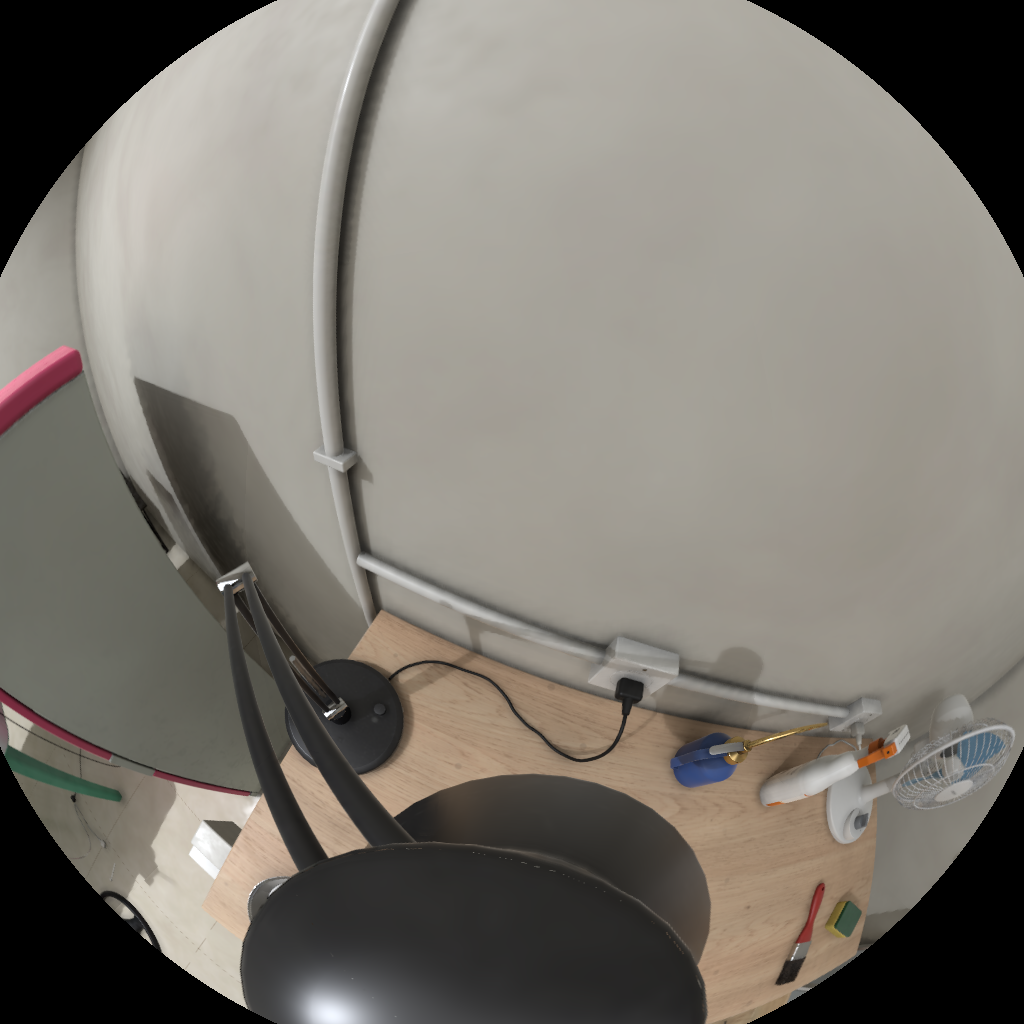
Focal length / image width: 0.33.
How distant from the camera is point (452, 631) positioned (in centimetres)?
46.8

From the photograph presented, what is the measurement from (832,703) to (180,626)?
1174mm

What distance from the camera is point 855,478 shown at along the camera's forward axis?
0.161 meters

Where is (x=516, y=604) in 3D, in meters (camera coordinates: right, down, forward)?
(0.005, 0.104, 0.374)

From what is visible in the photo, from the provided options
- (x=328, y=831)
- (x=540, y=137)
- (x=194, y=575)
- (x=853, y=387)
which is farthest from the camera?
(x=194, y=575)

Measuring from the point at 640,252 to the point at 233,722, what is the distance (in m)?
1.152

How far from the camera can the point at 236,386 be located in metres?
0.317

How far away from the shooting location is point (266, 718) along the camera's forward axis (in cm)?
70.3

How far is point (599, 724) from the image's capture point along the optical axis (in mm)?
420

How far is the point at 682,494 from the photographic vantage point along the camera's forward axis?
229 mm

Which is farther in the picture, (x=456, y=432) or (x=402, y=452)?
(x=402, y=452)

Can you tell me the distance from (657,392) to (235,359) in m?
0.458

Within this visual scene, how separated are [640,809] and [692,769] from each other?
1.338ft

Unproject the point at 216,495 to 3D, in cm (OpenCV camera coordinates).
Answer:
(-64.1, -3.6, 54.0)

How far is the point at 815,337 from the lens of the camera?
128mm

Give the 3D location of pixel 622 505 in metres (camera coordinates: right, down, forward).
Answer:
(0.085, -0.005, 0.252)

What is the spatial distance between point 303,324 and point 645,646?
0.483 meters

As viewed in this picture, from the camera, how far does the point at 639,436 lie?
215 mm

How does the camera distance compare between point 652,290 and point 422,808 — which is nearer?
point 422,808

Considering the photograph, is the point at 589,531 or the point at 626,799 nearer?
the point at 626,799

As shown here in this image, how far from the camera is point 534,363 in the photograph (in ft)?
0.686

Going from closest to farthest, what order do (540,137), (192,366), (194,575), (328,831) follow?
(540,137), (328,831), (192,366), (194,575)

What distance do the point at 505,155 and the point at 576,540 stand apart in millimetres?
297
